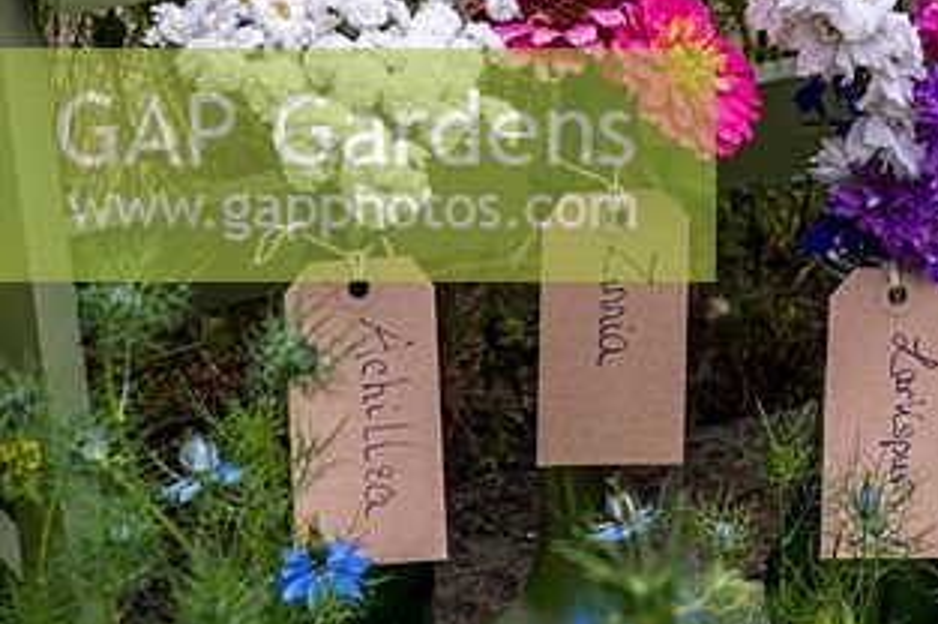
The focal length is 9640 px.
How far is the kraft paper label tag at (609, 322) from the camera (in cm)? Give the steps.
Edges: (659, 201), (654, 468)
True size ≈ 8.6 cm
Apparent size = sqrt((659 - 654)^2 + (468 - 201)^2) = 267 px
Depth = focal length * true size / apparent size = 9640 * 8.6 / 267 = 310.5 cm
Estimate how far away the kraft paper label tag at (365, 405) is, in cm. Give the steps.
Edges: (365, 284), (377, 567)
True size ≈ 9.0 cm
Apparent size = sqrt((377 - 365)^2 + (567 - 284)^2) = 283 px
Depth = focal length * true size / apparent size = 9640 * 9.0 / 283 = 306.6 cm
